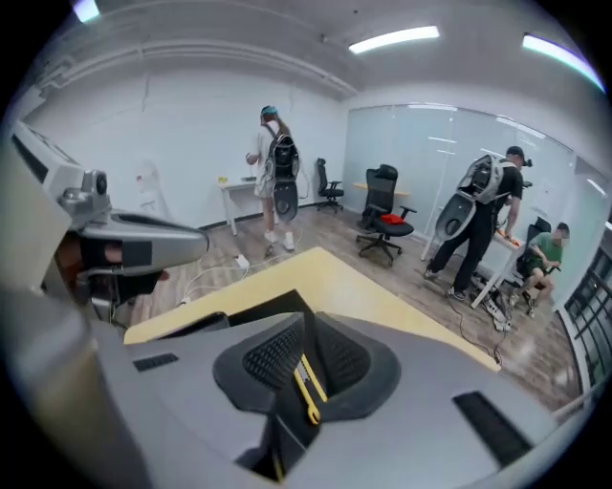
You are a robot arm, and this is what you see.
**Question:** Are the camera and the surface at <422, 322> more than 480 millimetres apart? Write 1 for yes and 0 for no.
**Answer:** 0

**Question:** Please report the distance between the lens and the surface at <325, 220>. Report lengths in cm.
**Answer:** ~282.9 centimetres.

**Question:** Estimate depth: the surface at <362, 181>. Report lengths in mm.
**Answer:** ~3074 millimetres.

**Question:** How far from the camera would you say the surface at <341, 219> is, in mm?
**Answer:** ~2924 millimetres.

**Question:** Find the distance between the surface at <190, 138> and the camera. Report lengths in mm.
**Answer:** ~1586 millimetres.

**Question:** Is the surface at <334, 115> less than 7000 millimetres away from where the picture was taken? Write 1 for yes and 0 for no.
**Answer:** 1

